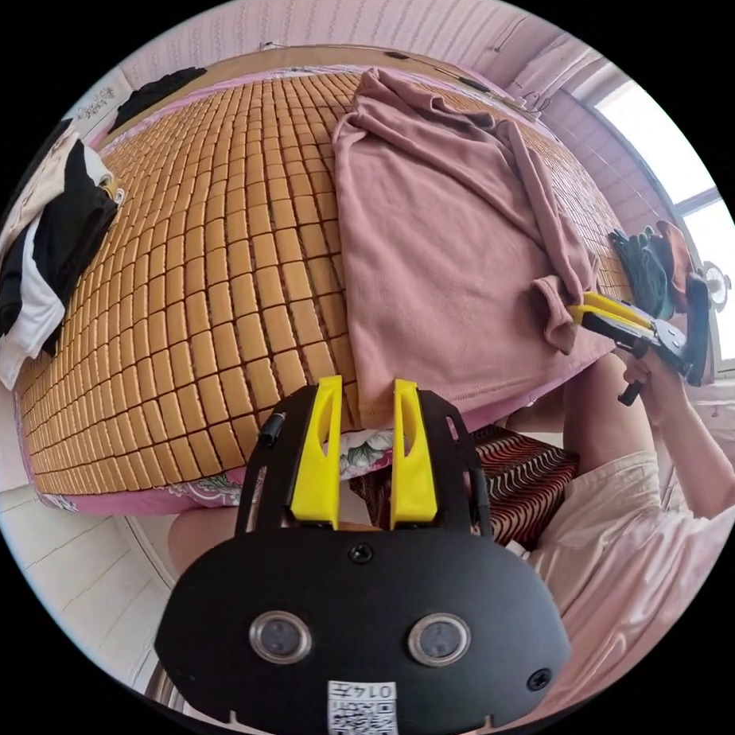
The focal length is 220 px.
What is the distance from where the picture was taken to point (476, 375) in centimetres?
19.5

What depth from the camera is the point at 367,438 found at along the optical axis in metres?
0.184

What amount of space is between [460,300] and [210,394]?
0.778 ft

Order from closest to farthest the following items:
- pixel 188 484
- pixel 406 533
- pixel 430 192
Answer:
pixel 406 533, pixel 188 484, pixel 430 192

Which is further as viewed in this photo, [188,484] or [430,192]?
[430,192]

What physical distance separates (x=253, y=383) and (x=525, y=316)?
281mm

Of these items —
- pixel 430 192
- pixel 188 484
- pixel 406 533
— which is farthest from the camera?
pixel 430 192

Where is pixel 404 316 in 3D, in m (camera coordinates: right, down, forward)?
(0.031, -0.043, 0.185)

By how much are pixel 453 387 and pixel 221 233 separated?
26.5 centimetres

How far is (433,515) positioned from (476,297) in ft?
0.671

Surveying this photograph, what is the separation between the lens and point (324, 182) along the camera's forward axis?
192 mm

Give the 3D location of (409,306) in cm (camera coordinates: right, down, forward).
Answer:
(3.6, -5.2, 18.7)

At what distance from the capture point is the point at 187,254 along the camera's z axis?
0.161m

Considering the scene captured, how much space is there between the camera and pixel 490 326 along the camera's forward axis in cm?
20.3

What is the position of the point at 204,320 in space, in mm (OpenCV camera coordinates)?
(-140, -42, 160)

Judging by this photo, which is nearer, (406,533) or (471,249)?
(406,533)

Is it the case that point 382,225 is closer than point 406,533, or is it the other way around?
point 406,533

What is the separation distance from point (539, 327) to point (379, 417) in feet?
0.711

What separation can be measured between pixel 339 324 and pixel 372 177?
17.6 centimetres

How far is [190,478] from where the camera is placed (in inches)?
5.57

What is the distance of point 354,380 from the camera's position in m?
0.179

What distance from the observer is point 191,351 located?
6.17 inches

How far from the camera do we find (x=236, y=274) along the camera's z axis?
0.553 feet
